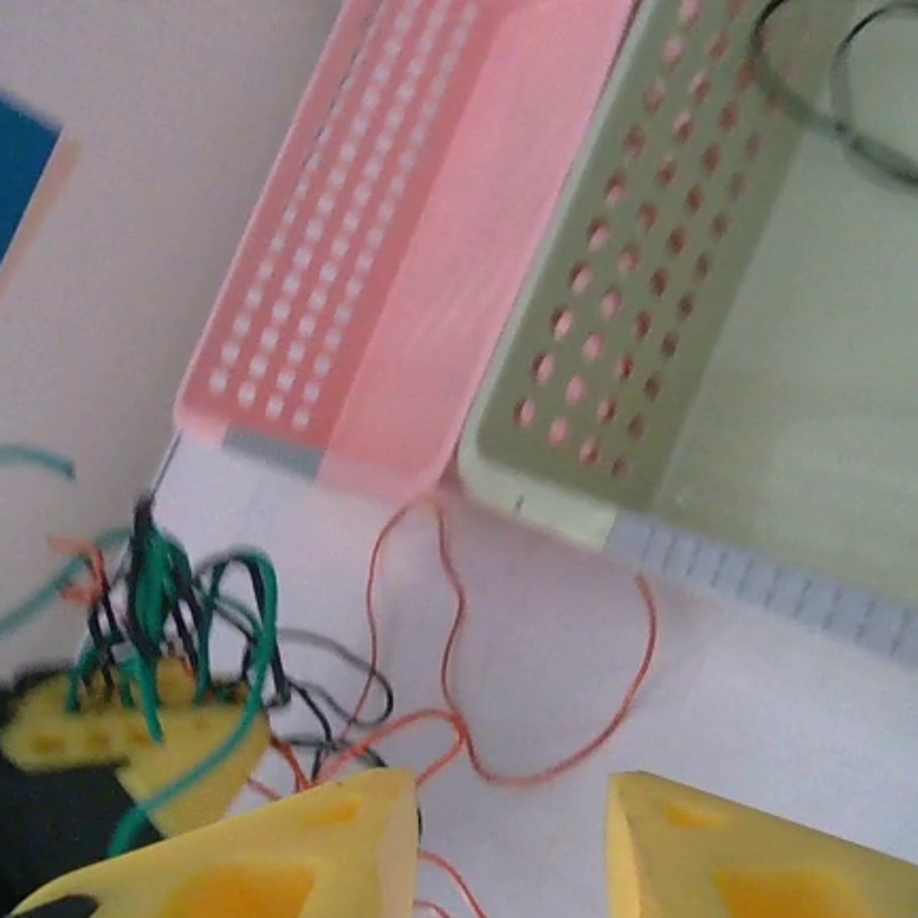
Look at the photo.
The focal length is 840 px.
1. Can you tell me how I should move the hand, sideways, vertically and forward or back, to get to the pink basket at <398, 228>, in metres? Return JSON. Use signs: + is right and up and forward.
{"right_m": -0.059, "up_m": 0.007, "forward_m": 0.394}
